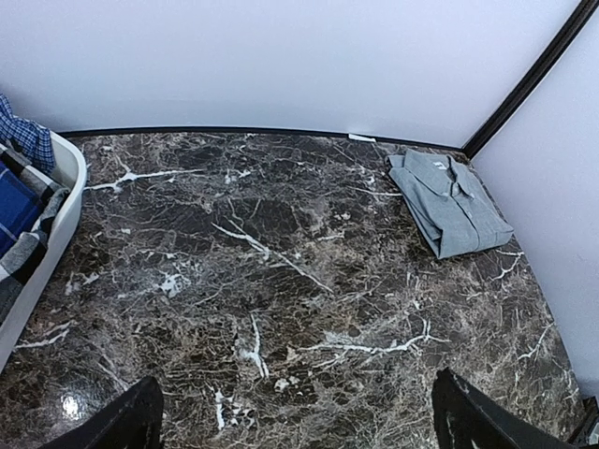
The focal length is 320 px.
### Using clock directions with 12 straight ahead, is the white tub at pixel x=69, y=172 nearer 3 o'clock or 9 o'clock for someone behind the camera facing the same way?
9 o'clock

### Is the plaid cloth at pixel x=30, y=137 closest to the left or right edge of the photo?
left

